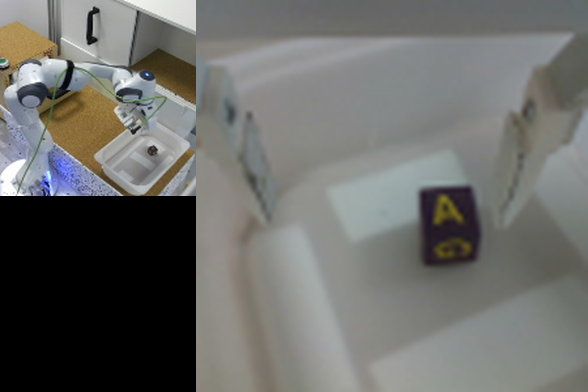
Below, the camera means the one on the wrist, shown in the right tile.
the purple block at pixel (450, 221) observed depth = 28.7 cm
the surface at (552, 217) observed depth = 32.9 cm
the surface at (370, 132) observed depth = 36.1 cm
